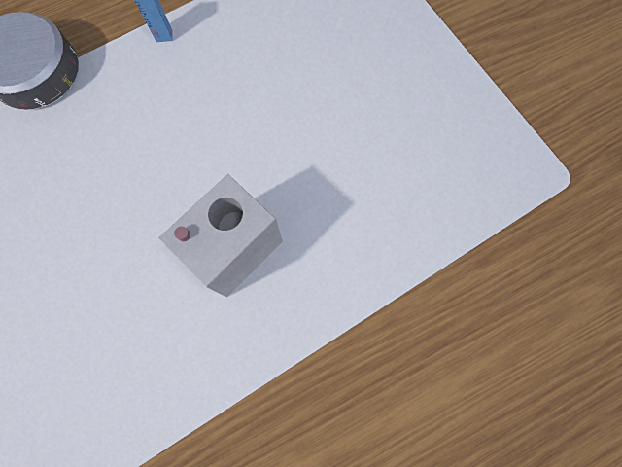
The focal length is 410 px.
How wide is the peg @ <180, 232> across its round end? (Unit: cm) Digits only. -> 1
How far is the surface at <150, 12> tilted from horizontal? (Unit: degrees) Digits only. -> 90
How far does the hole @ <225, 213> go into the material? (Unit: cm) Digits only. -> 4
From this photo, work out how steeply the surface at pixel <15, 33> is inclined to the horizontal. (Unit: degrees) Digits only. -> 0
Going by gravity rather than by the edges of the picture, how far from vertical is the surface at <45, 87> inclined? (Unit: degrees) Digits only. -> 0
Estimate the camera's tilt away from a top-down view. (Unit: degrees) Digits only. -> 14
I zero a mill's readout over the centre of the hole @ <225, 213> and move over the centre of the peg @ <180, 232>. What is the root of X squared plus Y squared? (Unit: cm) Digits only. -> 3
